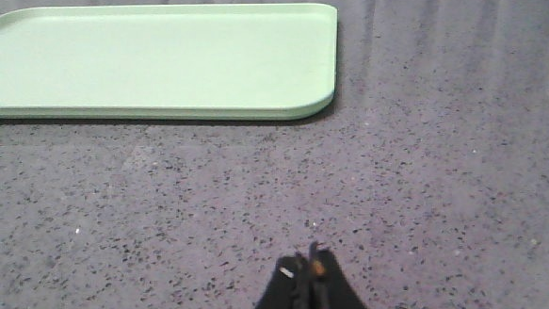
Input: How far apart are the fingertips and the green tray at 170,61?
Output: 13.3 in.
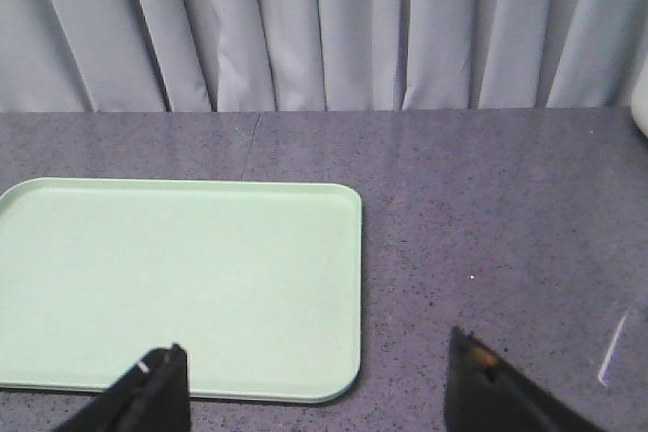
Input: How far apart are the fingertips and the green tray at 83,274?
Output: 16.3 in.
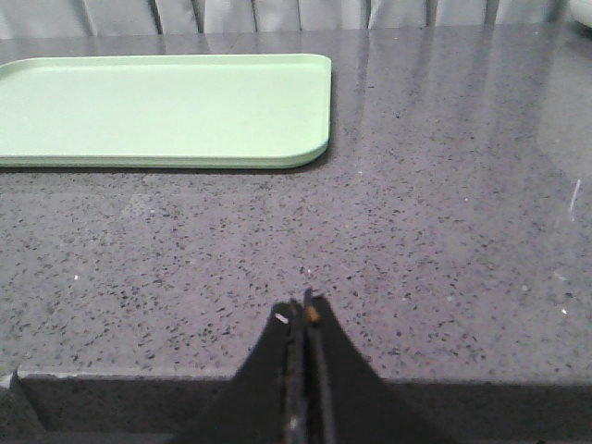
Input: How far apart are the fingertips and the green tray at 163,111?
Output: 13.3 in.
